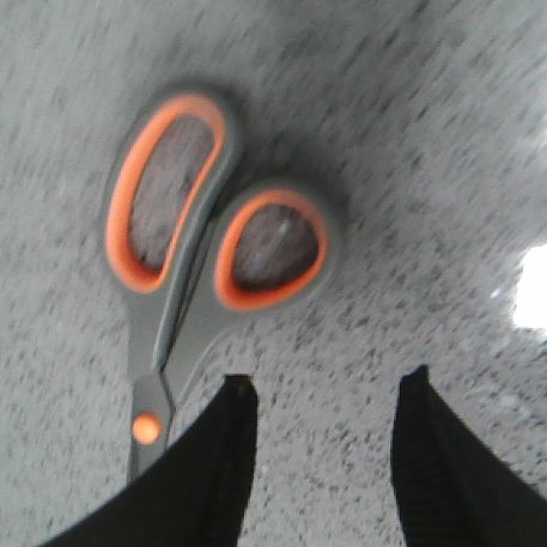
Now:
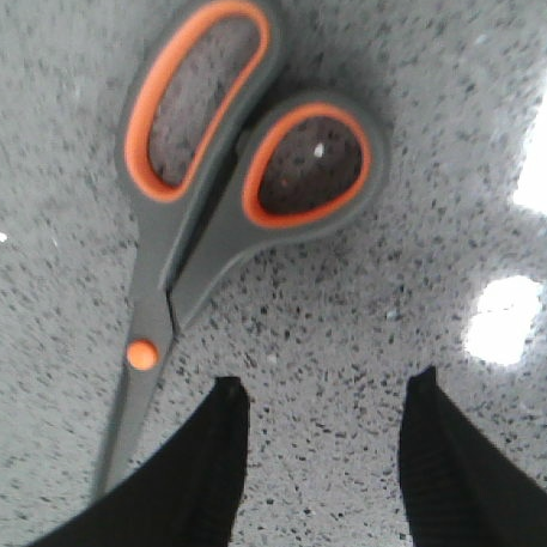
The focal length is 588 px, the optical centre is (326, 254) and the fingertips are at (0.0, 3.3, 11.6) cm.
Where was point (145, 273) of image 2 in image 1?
[138, 356]
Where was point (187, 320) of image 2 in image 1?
[181, 395]
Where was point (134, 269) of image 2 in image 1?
[129, 351]
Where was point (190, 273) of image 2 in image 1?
[179, 353]
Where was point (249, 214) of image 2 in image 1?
[222, 300]
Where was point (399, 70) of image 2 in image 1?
[348, 149]
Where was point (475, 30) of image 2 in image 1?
[417, 105]
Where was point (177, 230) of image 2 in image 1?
[161, 315]
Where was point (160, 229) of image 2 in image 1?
[146, 315]
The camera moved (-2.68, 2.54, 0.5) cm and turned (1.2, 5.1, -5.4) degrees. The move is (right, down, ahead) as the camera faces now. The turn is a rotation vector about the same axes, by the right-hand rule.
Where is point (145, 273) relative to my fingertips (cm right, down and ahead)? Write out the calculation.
Match in image 1: (138, 356)
Lens distortion: small
Corrected for the turn = (138, 356) rotated by (-1.2, -5.1, 5.4) degrees = (68, 351)
Disparity in y = 351 - 273 = 78 px
Pixels from centre = 351 - 254 = 97 px
Depth = (focal length · move down - pixels from centre · move ahead) / disparity = (588 · 2.54 - 97 · 0.5) / 78 = (1493.52 - 48.5) / 78 = 1445.02 / 78 = 18.5 cm
Right of the camera = (x - centre x) · depth / focal length = (145 - 326) · 18.5 / 588 = -5.7 cm
Down from the camera = (y - centre y) · depth / focal length = (273 - 254) · 18.5 / 588 = 0.6 cm
Offset = (right, down, depth) - fingertips = (-5.7, 0.6, 18.5) - (0.0, 3.3, 11.6) = (-5.7, -2.7, 6.9) cm
Between the fingers? no
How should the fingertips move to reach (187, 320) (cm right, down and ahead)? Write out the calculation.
Match in image 1: (181, 395)
Lens distortion: small
Corrected for the turn = (181, 395) rotated by (-1.2, -5.1, 5.4) degrees = (109, 395)
Disparity in x = 109 - 187 = -78 px
Pixels from centre = 109 - 326 = -217 px
Depth = (focal length · move right - pixels from centre · move ahead) / disparity = (588 · (-2.68) - (-217) · 0.5) / (-78) = (-1575.84 - (-108.5)) / (-78) = -1467.34 / (-78) = 18.8 cm
Right of the camera = (x - centre x) · depth / focal length = (187 - 326) · 18.8 / 588 = -4.4 cm
Down from the camera = (y - centre y) · depth / focal length = (320 - 254) · 18.8 / 588 = 2.1 cm
Offset = (right, down, depth) - fingertips = (-4.4, 2.1, 18.8) - (0.0, 3.3, 11.6) = (-4.4, -1.2, 7.2) cm
Between the fingers? no
